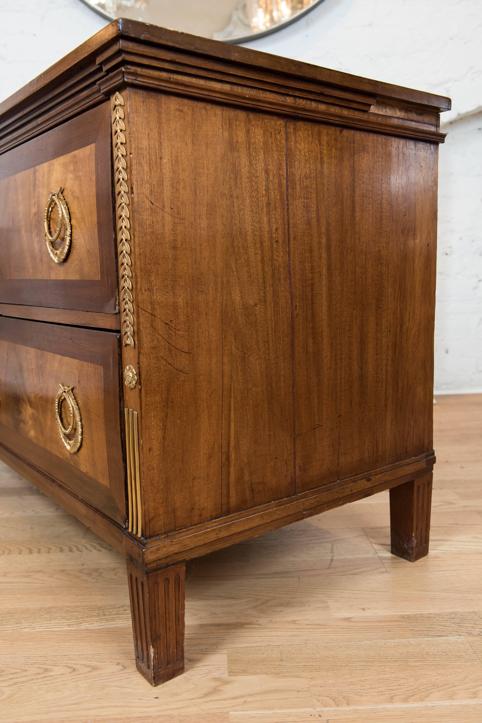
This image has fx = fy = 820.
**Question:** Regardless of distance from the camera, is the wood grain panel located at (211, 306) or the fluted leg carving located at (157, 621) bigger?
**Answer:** The wood grain panel

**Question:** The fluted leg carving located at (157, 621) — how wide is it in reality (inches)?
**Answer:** 3 inches

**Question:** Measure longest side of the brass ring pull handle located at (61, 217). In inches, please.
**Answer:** 4 inches

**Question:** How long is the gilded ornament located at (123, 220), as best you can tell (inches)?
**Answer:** 13 inches

